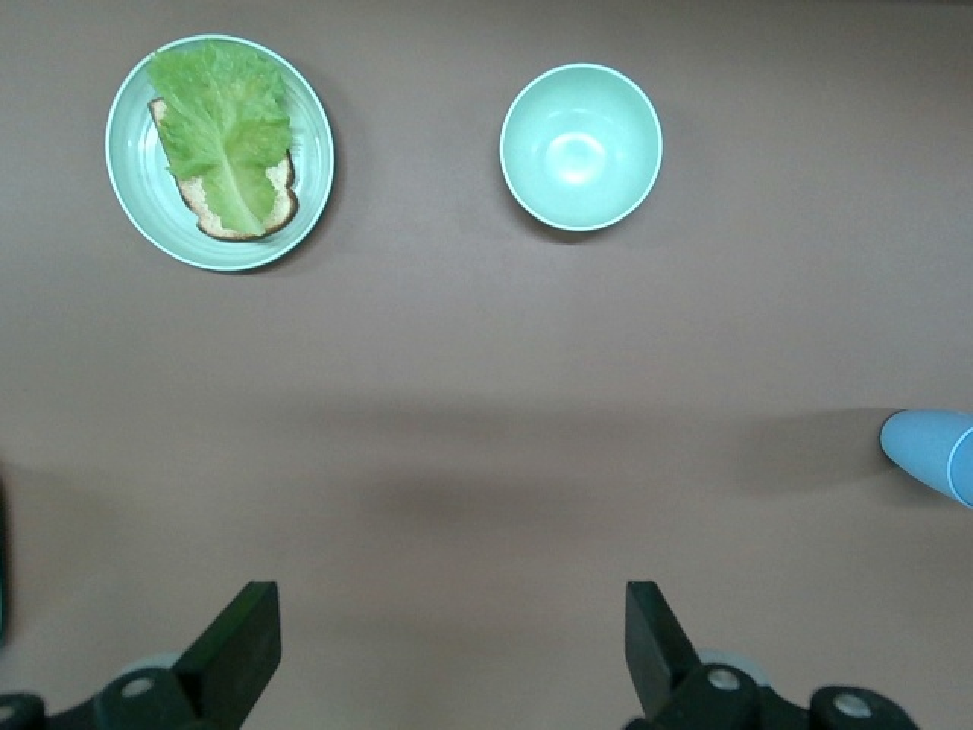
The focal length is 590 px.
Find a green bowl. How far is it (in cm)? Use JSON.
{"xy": [583, 133], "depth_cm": 52.6}
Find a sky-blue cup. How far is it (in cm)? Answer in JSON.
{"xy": [931, 441], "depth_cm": 48.8}
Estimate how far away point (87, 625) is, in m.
0.598
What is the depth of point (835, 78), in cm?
53.2
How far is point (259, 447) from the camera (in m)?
0.574
